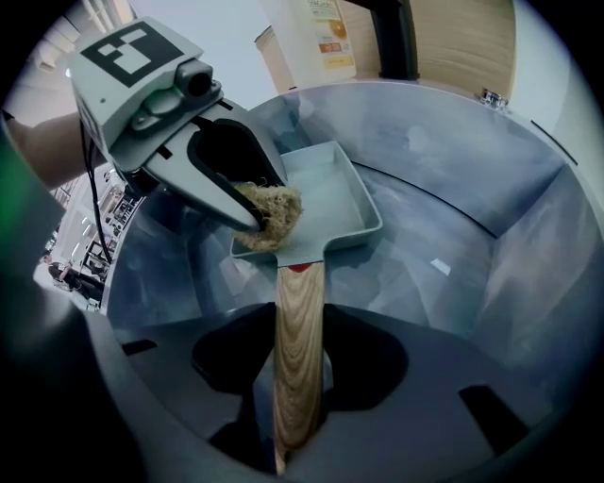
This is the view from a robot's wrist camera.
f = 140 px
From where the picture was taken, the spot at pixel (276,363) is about 7.5 cm away.
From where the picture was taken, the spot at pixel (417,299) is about 10.7 cm away.
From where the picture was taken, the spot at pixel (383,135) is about 15.1 cm away.
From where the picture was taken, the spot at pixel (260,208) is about 10.1 cm away.
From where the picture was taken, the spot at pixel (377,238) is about 15.3 cm away.
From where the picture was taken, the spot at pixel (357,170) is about 22.3 cm away.
